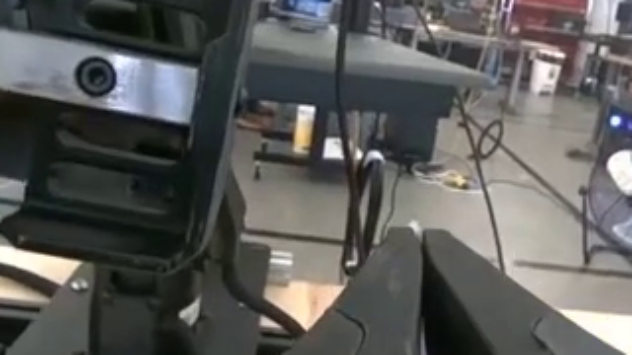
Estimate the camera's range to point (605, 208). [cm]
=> 296.8 cm
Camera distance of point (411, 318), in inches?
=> 2.9 in
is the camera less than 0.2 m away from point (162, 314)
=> no
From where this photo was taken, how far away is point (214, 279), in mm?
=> 398 mm
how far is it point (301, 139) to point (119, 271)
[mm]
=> 3112 mm
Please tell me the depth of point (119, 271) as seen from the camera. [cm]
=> 31.6 cm
